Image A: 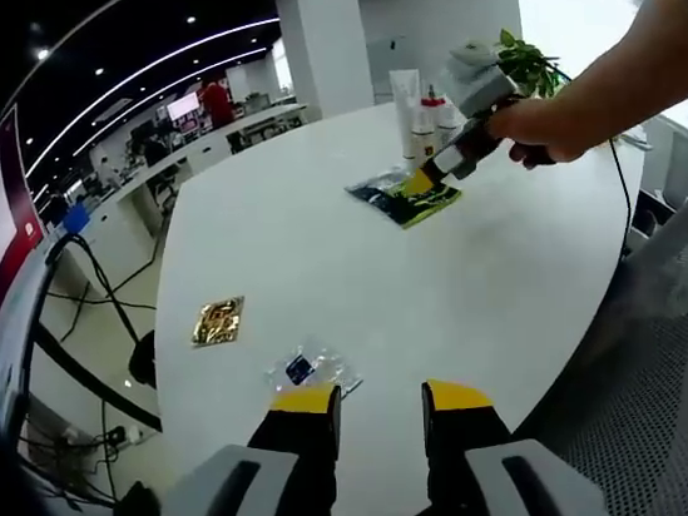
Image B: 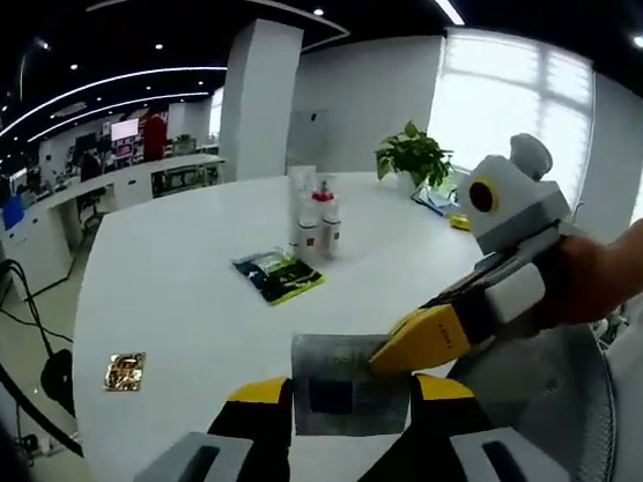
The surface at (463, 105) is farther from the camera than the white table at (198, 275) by 1.522 m.
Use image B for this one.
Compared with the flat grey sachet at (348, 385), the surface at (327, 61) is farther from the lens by 2.812 m.
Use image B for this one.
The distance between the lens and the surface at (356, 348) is 0.109 m.
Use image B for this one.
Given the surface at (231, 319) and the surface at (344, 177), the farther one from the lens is the surface at (344, 177).
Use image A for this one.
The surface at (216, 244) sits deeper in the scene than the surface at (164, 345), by 0.149 m.
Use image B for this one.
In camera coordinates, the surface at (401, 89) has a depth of 2.350 m.
